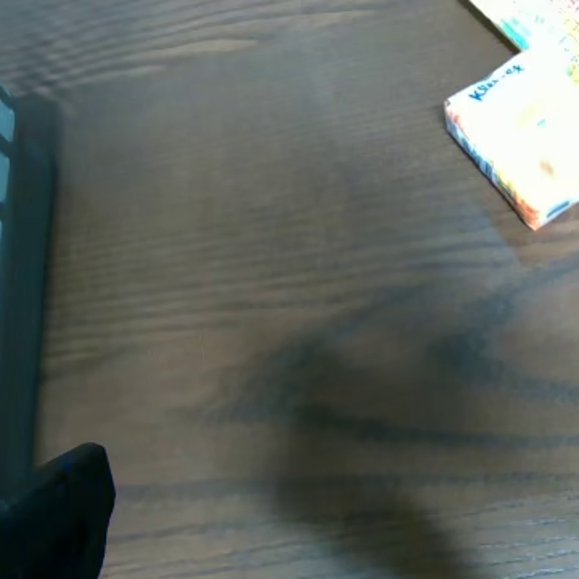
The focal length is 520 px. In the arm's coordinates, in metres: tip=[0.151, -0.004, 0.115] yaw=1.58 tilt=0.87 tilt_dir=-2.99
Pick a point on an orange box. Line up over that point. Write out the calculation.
Orange box: pixel (544, 137)
Going straight down, the gripper lands at: (404, 495)
Offset right in the image ≈ 0.068 m
Offset up in the image ≈ 0.146 m
Image right, in the arm's axes = (cos(yaw), sin(yaw)) = (cos(1.58), sin(1.58)) = (-0.009, 1.000)
Image up, in the arm's axes = (-sin(yaw), cos(yaw)) = (-1.000, -0.009)
Move = offset right × image right + offset up × image up = 0.068 × (-0.009, 1.000) + 0.146 × (-1.000, -0.009) = (-0.147, 0.067) m
Target = tip + move = (0.151, -0.004) + (-0.147, 0.067) = (0.004, 0.063) m
Distance to move = √((-0.147)² + 0.067²) = 0.162 m
Lined up before the move (within 0.02 m)? 0.162 ≥ 0.02, so no
